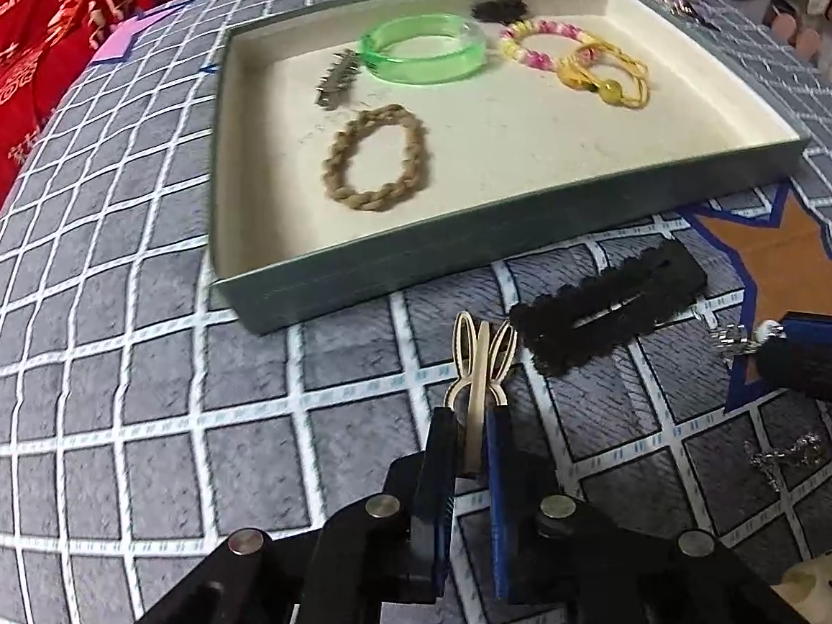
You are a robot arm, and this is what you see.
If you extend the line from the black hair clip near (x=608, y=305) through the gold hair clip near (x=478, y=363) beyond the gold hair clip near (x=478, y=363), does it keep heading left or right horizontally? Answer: left
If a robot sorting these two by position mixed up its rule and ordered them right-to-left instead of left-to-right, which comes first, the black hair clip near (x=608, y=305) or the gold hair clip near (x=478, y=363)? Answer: the black hair clip
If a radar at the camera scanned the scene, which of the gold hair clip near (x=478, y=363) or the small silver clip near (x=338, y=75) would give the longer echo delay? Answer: the small silver clip
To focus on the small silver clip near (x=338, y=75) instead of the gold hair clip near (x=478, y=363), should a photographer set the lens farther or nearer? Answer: farther
